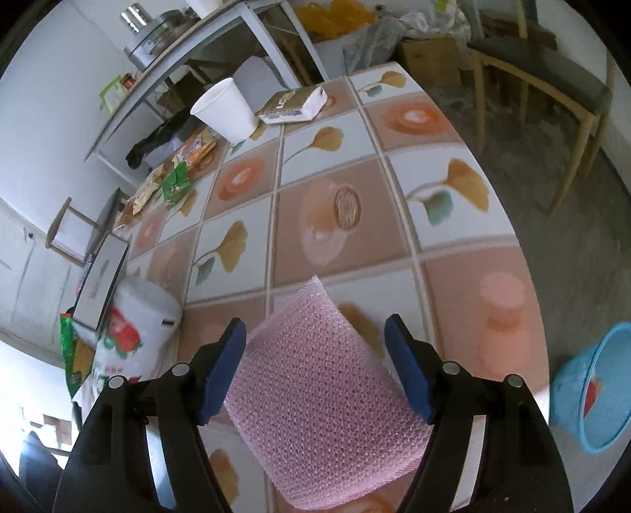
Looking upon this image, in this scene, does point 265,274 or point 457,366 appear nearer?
point 457,366

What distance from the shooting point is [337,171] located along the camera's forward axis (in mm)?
194

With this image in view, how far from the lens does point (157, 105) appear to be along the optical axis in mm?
1187

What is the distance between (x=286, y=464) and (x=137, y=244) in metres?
0.39

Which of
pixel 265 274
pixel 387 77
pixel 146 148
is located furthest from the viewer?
pixel 146 148

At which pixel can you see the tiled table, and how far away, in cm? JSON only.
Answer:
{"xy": [420, 135], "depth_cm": 17.5}

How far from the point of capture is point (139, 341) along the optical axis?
0.14 m

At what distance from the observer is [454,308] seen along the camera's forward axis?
0.361 feet

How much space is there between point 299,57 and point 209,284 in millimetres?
1442

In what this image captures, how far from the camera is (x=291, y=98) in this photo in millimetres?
249

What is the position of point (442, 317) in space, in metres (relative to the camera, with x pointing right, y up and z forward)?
(0.067, -0.030, 0.111)

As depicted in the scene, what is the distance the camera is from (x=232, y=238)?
0.21m

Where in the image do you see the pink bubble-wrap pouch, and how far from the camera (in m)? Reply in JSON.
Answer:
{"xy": [323, 395], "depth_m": 0.106}

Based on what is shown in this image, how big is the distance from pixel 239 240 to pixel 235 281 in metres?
0.04

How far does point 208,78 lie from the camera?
1.45m

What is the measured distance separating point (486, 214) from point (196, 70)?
2.21 metres

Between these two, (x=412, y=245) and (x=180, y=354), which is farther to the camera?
(x=180, y=354)

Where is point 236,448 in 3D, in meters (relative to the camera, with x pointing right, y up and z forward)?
(-0.050, -0.125, 0.120)

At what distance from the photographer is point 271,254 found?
0.597 ft

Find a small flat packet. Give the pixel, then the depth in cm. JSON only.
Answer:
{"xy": [294, 105], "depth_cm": 24.2}
